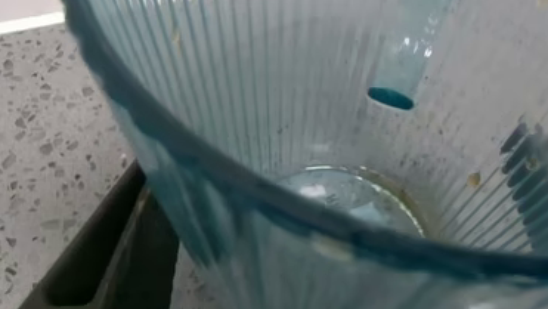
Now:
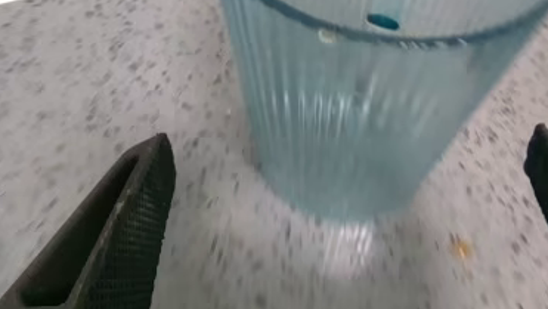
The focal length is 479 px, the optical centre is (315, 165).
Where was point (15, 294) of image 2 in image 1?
on the gripper
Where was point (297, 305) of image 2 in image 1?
out of view
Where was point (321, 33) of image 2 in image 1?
[317, 242]
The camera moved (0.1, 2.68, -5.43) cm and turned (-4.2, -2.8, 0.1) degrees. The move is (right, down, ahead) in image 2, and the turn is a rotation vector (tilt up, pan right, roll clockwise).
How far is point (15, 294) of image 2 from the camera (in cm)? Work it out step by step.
Same point in image 1: it moves with the camera, so can't triangulate
Depth by eye ≈ 7.4 cm
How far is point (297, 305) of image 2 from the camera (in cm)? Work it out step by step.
Same point in image 1: out of view, so can't triangulate
Depth by eye ≈ 16.7 cm
